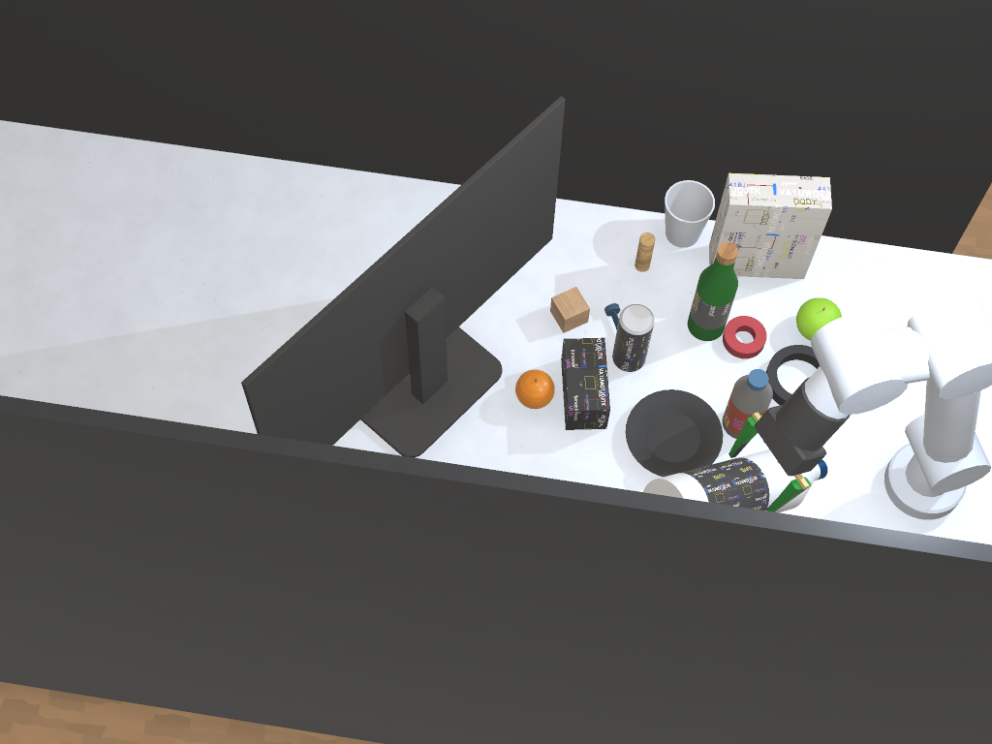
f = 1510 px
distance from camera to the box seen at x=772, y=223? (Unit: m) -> 2.32 meters.
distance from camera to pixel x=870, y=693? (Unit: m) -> 2.14 meters.
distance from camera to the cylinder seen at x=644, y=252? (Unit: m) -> 2.41 meters.
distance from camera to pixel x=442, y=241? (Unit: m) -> 2.06 meters.
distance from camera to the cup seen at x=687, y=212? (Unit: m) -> 2.49 meters.
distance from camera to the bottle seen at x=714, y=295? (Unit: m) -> 2.29 meters.
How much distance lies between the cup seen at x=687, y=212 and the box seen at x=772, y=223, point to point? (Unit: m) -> 0.21 meters.
